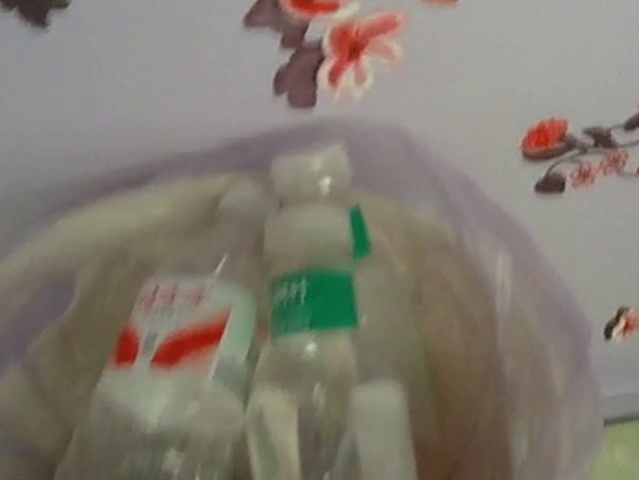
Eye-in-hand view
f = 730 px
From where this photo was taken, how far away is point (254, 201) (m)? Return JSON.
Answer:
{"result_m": 0.403}
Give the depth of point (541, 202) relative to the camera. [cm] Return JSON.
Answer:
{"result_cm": 50.5}
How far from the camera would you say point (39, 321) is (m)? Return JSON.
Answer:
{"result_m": 0.366}
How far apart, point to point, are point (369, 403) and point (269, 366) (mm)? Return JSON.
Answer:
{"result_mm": 47}
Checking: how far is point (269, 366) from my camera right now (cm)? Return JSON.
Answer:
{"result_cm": 32.4}
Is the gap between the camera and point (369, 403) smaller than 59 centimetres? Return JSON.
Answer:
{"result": true}
